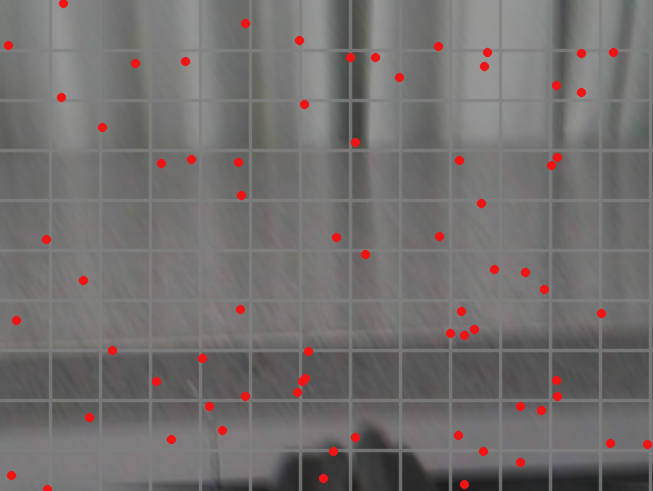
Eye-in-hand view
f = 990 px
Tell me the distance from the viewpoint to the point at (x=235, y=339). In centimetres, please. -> It's about 51.8cm away.
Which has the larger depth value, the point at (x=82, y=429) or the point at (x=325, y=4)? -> It would be the point at (x=325, y=4).
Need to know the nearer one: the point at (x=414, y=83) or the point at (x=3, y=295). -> The point at (x=3, y=295) is nearer the lens.
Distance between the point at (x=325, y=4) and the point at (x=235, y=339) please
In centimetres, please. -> Best guess: 65.6cm.
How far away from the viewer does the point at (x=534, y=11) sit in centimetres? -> The camera is 108.9cm from the point at (x=534, y=11).
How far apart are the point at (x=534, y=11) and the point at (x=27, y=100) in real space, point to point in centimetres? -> Around 57.4cm.
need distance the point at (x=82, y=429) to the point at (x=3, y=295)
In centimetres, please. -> I get 12.5cm.
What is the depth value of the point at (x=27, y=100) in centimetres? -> Depth: 114.6cm.
